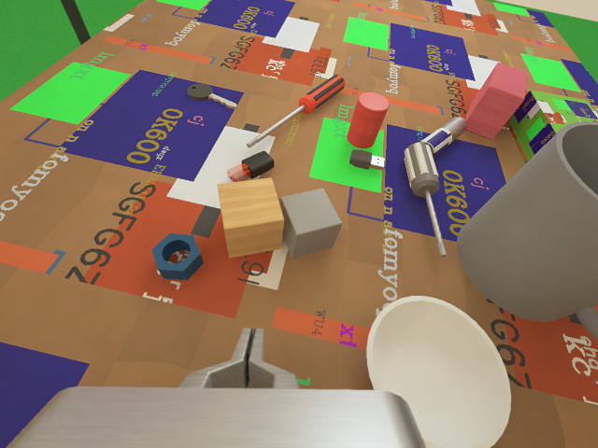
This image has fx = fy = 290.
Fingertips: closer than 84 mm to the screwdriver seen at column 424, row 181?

No.

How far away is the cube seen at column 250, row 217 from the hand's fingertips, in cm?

Around 7.1 cm.

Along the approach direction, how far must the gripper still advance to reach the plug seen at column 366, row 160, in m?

Around 0.131 m.

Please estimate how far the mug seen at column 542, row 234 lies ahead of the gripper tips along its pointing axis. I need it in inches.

Around 0.7 in.

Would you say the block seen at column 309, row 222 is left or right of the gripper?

Right.

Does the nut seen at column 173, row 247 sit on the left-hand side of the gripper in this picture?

Yes.

